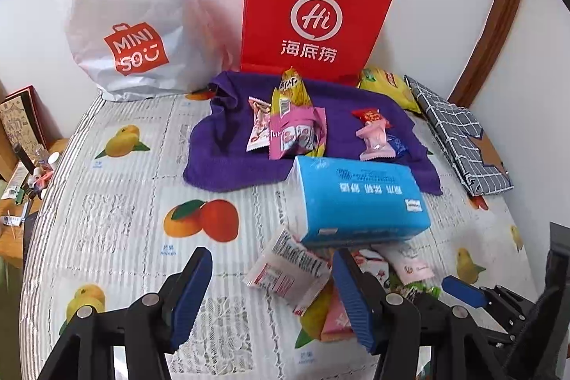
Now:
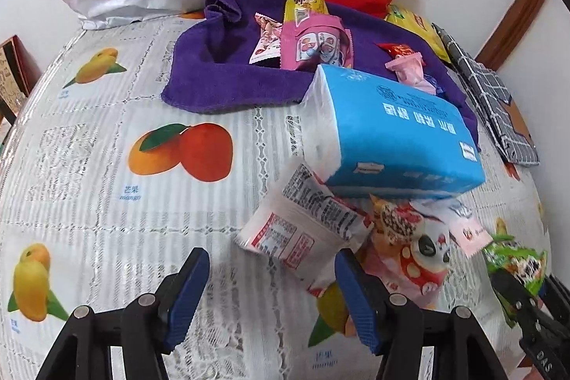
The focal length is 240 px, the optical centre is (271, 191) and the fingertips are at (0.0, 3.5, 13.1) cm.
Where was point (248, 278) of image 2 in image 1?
[253, 305]
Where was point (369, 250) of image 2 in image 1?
[334, 283]
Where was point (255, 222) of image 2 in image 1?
[256, 269]
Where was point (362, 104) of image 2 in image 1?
[324, 187]
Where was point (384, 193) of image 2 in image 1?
[346, 243]
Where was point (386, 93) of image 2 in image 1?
[343, 174]
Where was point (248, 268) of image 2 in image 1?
[252, 299]
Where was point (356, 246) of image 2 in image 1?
[325, 281]
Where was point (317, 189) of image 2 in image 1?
[295, 246]
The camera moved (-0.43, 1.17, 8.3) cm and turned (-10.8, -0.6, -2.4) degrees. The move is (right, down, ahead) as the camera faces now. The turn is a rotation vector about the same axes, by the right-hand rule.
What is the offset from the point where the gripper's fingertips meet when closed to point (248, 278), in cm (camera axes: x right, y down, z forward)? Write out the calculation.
Same point in image 1: (253, 305)
Lens distortion: too large to triangulate
Depth by eye ≈ 14.2 cm
Right of the camera ≈ -1.5 cm
Down from the camera ≈ 5.4 cm
From the fingertips = (right, down, depth) - fingertips = (-1.5, 5.4, 14.2) - (0.0, 3.5, 13.1) = (-1.5, 1.9, 1.1) cm
Between the fingers? no
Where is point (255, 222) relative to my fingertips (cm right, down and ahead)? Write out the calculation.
Same point in image 1: (256, 269)
Lens distortion: small
Without the rotation = (256, 269) rotated by (10.8, 0.6, 2.4) degrees = (257, 221)
Disparity in x = 257 - 255 = 2 px, too small to triangulate
Depth by eye ≈ 14.0 cm
Right of the camera = (x - centre x) · depth / focal length = (255 - 271) · 14.0 / 240 = -0.9 cm
Down from the camera = (y - centre y) · depth / focal length = (222 - 191) · 14.0 / 240 = 1.8 cm
From the fingertips = (right, down, depth) - fingertips = (-0.9, 1.8, 14.0) - (0.0, 3.5, 13.1) = (-0.9, -1.7, 0.9) cm
Between the fingers? maybe
